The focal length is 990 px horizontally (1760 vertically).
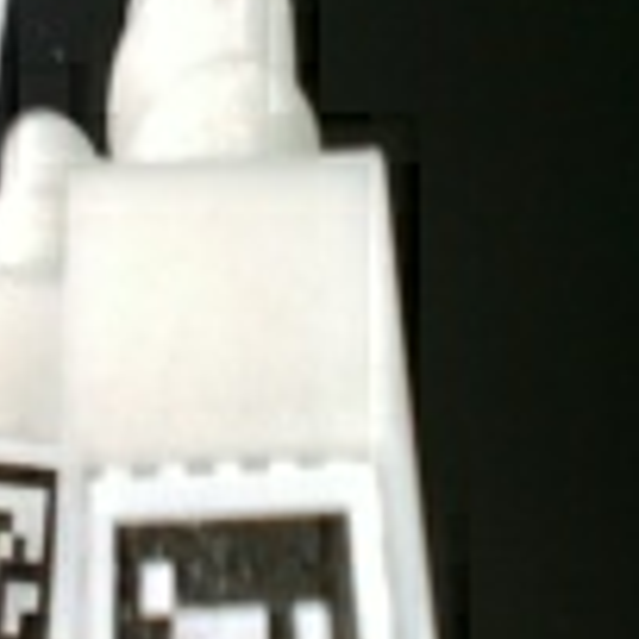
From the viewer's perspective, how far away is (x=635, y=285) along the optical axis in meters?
0.208

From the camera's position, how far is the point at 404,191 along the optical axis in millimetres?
210

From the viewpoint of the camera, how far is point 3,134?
20.1cm

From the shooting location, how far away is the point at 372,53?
0.220m

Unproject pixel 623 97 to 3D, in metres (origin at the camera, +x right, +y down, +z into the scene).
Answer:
(0.064, -0.026, 0.225)

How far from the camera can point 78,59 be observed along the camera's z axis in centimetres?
20.9

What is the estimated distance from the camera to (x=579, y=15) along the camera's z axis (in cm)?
23.1

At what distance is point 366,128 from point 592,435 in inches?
2.24

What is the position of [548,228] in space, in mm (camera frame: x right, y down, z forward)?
(46, -10, 210)

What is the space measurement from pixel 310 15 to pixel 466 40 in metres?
0.034

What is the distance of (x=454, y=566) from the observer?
183 millimetres

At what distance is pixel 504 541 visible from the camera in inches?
7.31

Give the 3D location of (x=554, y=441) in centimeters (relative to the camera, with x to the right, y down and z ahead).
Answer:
(4.4, 1.3, 19.4)

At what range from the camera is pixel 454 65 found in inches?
8.72
